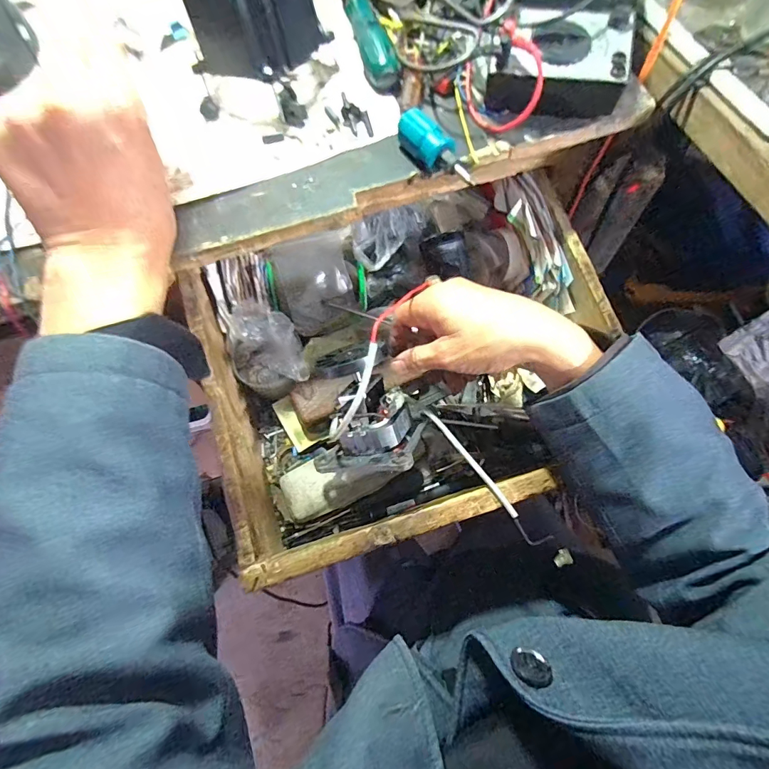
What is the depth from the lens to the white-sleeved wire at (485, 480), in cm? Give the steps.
Edge pixels: (422, 412), (546, 542)
Physical size across the line of sight ≈ 15.5 cm
Size in the image = sqrt((546 - 422)^2 + (542 - 412)^2) = 180 px
Focal length ≈ 420 px
Distance = focal length * physical size / size in the image = 420 * 15.5 / 180 = 36.2 cm
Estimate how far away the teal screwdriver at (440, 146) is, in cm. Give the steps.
Edge pixels: (403, 112), (473, 185)
Physical size across the line of sight ≈ 8.0 cm
Size in the image = sqrt((473 - 403)^2 + (185 - 112)^2) = 101 px
Distance = focal length * physical size / size in the image = 420 * 8.0 / 101 = 33.3 cm
